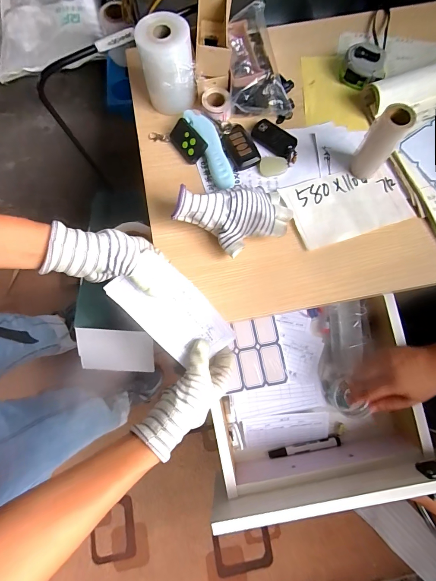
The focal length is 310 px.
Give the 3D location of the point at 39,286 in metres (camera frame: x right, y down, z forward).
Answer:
(-0.702, -0.016, 1.215)

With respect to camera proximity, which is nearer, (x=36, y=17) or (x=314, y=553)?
(x=314, y=553)

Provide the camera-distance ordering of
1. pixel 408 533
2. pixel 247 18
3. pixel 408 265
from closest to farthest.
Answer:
pixel 408 265 → pixel 247 18 → pixel 408 533

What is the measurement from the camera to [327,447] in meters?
0.55

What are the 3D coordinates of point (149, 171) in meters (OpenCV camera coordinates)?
(-0.104, -0.181, 0.470)

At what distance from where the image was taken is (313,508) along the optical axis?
0.43 meters

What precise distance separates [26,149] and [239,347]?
1.35 m

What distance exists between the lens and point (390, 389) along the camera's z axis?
43.6 centimetres

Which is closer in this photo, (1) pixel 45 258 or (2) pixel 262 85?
(1) pixel 45 258

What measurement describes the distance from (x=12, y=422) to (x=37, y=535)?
0.22 m

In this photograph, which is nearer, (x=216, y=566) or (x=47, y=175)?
(x=216, y=566)

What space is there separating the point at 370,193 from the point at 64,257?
41.9 cm

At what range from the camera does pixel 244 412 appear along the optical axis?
0.54 meters

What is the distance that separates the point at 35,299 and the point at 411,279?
1248 millimetres

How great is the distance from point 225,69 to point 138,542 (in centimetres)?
130.3

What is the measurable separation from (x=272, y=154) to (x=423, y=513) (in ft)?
3.91

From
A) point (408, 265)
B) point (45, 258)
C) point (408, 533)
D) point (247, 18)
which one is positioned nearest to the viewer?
point (45, 258)

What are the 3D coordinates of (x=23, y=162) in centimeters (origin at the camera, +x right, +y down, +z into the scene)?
(-81.7, -53.7, 129.8)

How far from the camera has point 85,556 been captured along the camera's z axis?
1.02 m

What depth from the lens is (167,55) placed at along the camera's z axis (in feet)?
1.32

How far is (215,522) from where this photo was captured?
1.422 feet

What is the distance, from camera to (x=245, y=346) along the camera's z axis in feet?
1.76

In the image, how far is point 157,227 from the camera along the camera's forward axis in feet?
1.47
